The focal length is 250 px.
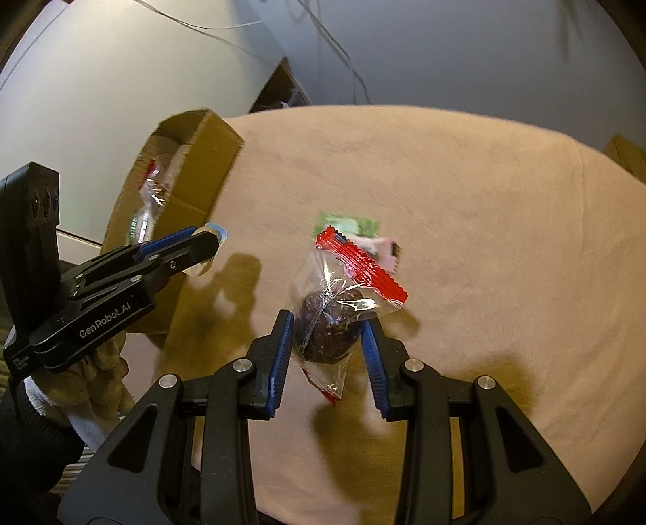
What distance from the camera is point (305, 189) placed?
0.206 m

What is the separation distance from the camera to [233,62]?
0.403 metres

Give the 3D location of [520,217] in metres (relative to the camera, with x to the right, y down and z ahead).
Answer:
(0.134, -0.026, 0.132)

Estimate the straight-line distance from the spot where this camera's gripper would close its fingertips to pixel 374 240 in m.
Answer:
0.069

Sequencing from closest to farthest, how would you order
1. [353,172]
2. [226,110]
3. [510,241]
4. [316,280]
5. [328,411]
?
[316,280] < [510,241] < [328,411] < [353,172] < [226,110]

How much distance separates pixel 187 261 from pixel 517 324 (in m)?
0.212

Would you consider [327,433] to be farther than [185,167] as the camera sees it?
No

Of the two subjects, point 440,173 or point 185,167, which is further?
point 185,167

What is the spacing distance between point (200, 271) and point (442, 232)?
0.167m

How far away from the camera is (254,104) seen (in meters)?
0.627

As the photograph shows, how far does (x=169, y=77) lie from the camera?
29.7 centimetres

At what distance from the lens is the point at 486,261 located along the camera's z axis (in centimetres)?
13.8

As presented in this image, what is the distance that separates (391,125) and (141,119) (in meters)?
0.400

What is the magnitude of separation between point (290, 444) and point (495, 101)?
76.3cm

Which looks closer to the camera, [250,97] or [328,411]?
[328,411]

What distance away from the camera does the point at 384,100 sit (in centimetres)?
61.0

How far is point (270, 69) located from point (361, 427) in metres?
0.726

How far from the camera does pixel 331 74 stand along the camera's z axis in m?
0.571

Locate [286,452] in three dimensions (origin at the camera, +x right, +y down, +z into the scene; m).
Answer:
(-0.032, 0.160, 0.154)

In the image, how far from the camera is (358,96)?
0.630 metres

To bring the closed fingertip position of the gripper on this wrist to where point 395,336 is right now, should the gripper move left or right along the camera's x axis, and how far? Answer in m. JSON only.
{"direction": "right", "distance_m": 0.044}

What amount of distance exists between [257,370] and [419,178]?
0.162 m

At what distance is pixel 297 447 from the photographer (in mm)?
153

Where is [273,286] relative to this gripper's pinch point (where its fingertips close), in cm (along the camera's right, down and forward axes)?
(-4.3, -1.2, 6.6)

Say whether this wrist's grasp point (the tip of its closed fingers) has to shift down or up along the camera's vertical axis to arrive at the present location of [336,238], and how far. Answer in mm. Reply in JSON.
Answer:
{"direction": "up", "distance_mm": 44}

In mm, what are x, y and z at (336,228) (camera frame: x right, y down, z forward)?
(8, -20, 179)

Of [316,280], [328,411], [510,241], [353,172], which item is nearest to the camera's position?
[316,280]
